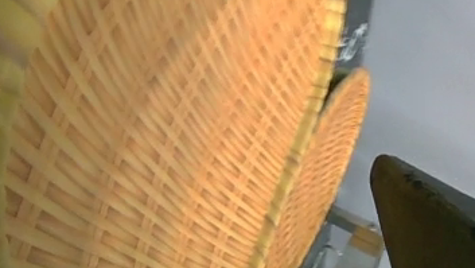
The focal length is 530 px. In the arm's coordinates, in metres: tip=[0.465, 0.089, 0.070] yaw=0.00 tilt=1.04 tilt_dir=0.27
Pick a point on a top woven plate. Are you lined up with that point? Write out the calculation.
Top woven plate: at (160, 81)
Going straight down, the gripper lands at: (129, 127)
Gap right in the picture ≈ 0.016 m
Gap up in the picture ≈ 0.007 m
Picture right, in the arm's axes = (cos(yaw), sin(yaw)) = (cos(0.00), sin(0.00)) = (1.000, 0.000)
Picture up, in the arm's axes = (-sin(yaw), cos(yaw)) = (0.000, 1.000)
Move = gap right × picture right + gap up × picture up = 0.016 × (1.000, 0.000) + 0.007 × (0.000, 1.000) = (0.016, 0.007) m
Target = tip + move = (0.465, 0.089) + (0.016, 0.007) = (0.481, 0.096) m
Length of the move = √(0.016² + 0.007²) = 0.017 m
Lined up (within 0.02 m)? 0.017 < 0.02, so yes
